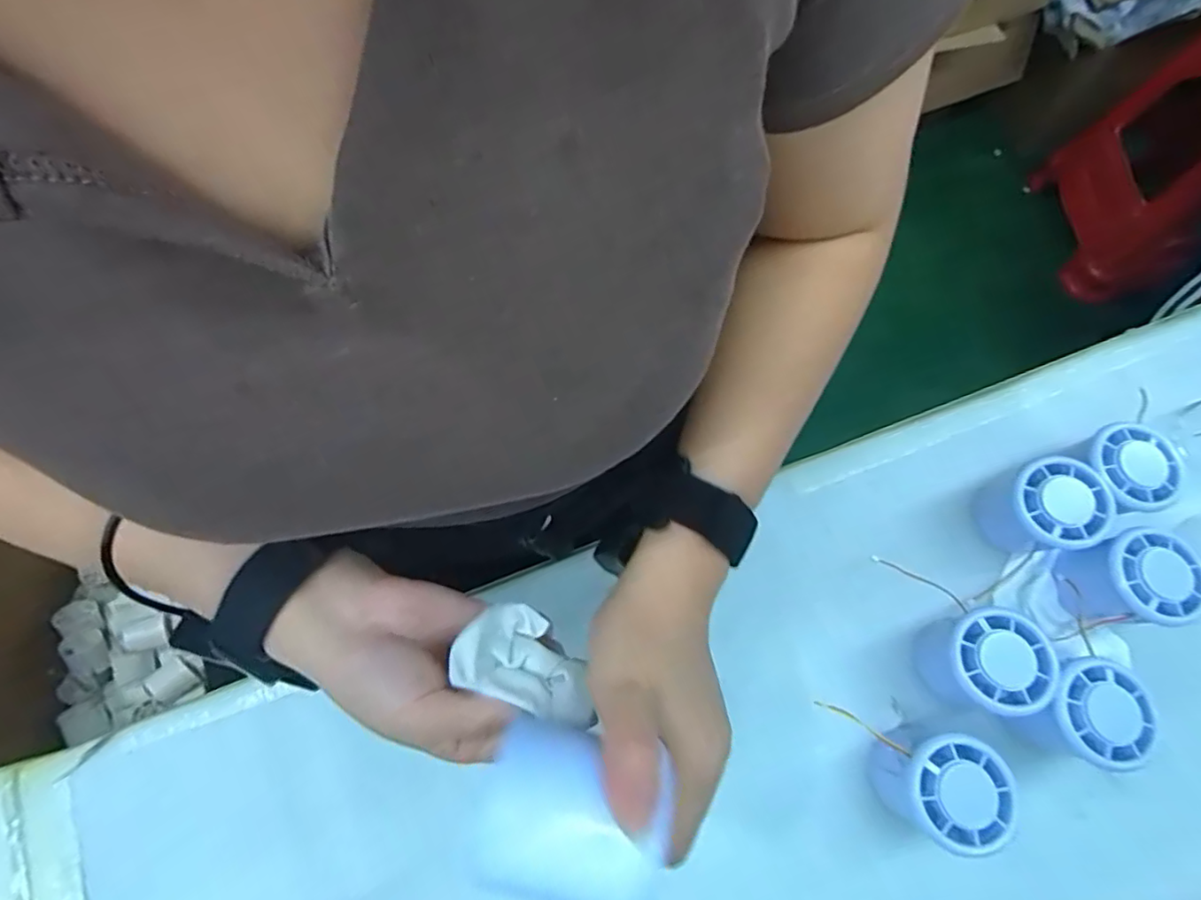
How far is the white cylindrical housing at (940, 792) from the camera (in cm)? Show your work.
Edge pixels: (874, 740), (1011, 837)
Real size ~ 9.4 cm
Apparent size = sqrt((1011 - 874)**2 + (837 - 740)**2) = 168 px
Focal length ~ 590 px
Depth = focal length * real size / apparent size = 590 * 9.4 / 168 = 33.0 cm
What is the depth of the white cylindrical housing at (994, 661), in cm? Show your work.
Edge pixels: (913, 661), (1058, 661)
Real size ~ 8.7 cm
Apparent size = 1058 - 913 = 145 px
Depth = focal length * real size / apparent size = 590 * 8.7 / 145 = 35.4 cm
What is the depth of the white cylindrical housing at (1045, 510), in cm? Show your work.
Edge pixels: (974, 506), (1116, 506)
Real size ~ 9.2 cm
Apparent size = 1116 - 974 = 142 px
Depth = focal length * real size / apparent size = 590 * 9.2 / 142 = 38.2 cm
